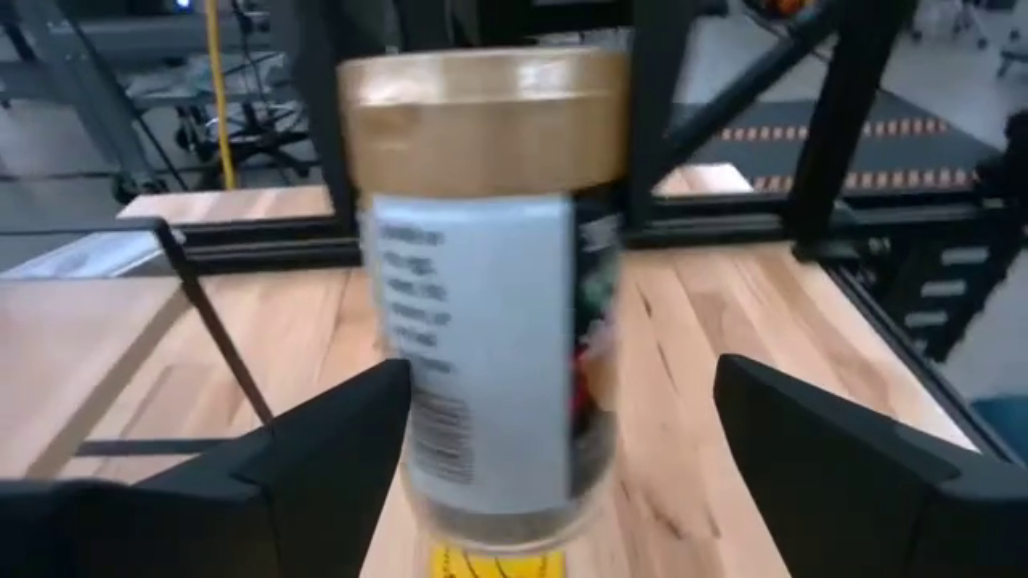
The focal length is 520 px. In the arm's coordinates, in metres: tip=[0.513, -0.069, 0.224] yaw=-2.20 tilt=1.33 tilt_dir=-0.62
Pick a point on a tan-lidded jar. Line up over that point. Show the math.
Tan-lidded jar: pixel (490, 305)
Where the gripper would land: (566, 385)
Error right in the picture ≈ -0.013 m
Error up in the picture ≈ -0.002 m
Picture right, in the arm's axes = (cos(yaw), sin(yaw)) = (cos(-2.20), sin(-2.20)) = (-0.589, -0.808)
Picture up, in the arm's axes = (-sin(yaw), cos(yaw)) = (0.808, -0.589)
Move = error right × picture right + error up × picture up = -0.013 × (-0.589, -0.808) + (-0.002) × (0.808, -0.589) = (0.006, 0.012) m
Target = tip + move = (0.513, -0.069) + (0.006, 0.012) = (0.519, -0.057) m
Length of the move = √(0.006² + 0.012²) = 0.013 m
Lined up before moving (within 0.02 m)? 0.013 < 0.02, so yes
